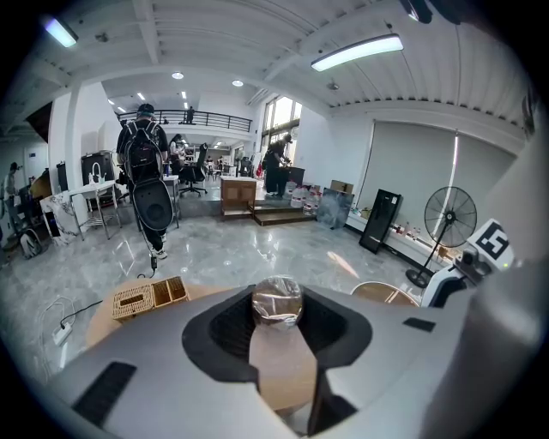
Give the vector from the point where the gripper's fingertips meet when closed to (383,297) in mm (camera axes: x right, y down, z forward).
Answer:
(791, 512, 581)

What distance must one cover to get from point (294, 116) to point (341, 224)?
4.757 m

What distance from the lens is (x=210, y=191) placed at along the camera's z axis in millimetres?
3046

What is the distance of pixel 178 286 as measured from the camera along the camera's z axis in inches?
18.57

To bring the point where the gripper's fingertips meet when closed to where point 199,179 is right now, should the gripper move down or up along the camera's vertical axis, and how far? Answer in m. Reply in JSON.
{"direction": "up", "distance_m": 0.933}

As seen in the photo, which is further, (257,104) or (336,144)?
(257,104)

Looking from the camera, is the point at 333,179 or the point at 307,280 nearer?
the point at 307,280

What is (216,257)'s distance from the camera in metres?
1.424

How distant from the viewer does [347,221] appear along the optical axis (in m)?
2.851

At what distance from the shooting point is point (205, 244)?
1609 millimetres

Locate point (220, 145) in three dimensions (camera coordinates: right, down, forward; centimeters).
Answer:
(-374.5, -531.4, 801.4)

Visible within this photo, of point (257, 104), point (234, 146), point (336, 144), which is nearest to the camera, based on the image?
point (336, 144)

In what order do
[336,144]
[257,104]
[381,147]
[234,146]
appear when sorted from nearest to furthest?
[381,147] → [336,144] → [257,104] → [234,146]

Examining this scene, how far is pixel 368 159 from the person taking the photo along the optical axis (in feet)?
7.849

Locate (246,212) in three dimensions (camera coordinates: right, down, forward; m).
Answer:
(-0.552, -0.168, 2.563)

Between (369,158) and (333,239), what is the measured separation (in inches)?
80.90

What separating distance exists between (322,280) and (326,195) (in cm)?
197.0

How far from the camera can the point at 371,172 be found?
2390mm

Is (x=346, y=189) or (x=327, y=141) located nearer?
(x=346, y=189)

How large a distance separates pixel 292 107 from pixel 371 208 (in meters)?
5.074

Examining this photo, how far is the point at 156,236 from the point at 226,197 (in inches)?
48.59

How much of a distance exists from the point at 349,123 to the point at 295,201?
2401 mm

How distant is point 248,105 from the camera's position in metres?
6.335

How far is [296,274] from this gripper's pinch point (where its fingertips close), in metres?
1.386

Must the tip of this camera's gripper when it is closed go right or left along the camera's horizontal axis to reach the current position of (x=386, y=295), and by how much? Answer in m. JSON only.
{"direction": "right", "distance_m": 0.802}

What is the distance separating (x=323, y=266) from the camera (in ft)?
5.051

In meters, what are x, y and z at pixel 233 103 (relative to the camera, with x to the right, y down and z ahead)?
(-2.386, -6.961, 5.936)
